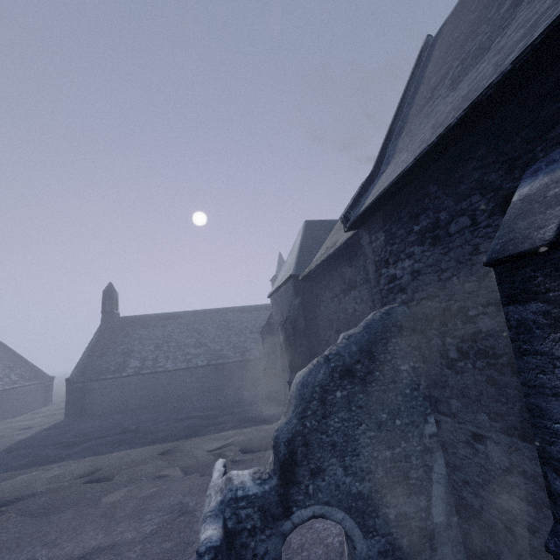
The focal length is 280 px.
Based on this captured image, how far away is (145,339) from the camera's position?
29.3m

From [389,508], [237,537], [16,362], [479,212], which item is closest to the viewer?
[479,212]

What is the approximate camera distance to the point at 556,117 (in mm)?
3109

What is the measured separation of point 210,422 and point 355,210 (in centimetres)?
1532

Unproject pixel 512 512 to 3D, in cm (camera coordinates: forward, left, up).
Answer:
(392, -325, -325)

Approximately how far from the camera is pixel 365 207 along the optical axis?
6.35 metres

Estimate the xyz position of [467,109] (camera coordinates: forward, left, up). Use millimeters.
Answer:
(3678, -2465, 2235)

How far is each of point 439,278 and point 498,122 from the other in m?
2.39

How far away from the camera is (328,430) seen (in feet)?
16.5

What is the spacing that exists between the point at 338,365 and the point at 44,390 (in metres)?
42.3

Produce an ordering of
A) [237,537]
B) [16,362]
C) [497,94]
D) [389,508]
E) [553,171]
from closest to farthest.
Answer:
[553,171]
[497,94]
[237,537]
[389,508]
[16,362]

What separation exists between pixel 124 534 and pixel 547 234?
33.7 feet

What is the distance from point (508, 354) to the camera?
12.5 feet

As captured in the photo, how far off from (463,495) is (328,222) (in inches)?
673

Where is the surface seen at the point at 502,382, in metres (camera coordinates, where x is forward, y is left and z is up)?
(3.92, -3.12, -1.44)

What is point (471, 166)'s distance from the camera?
13.6ft

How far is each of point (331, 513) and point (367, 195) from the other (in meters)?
6.87

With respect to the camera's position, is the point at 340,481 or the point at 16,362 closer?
the point at 340,481

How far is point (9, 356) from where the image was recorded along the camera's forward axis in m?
33.0

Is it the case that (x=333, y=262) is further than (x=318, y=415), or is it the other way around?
(x=333, y=262)

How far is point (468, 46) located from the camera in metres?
5.67

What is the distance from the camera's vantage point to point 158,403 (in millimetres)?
25375

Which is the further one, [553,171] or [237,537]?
[237,537]
